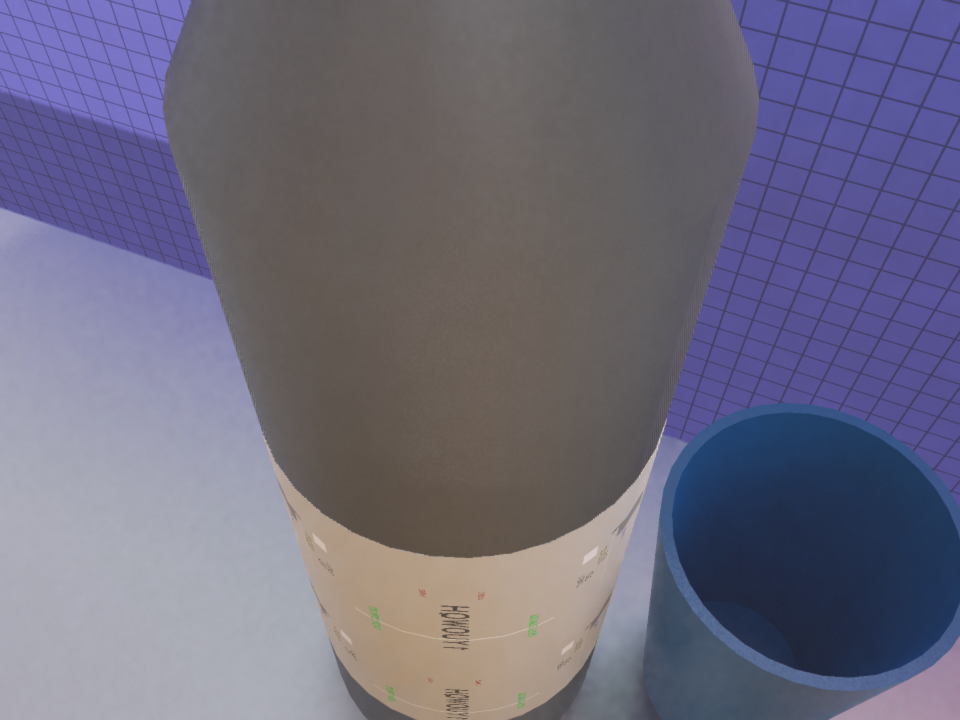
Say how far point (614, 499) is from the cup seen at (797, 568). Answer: 5.8in.
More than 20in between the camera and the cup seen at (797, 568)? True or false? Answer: False.
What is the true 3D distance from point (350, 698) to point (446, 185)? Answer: 9.9in.
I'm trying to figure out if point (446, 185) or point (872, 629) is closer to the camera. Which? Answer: Point (446, 185).
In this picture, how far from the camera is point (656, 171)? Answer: 4.9in.
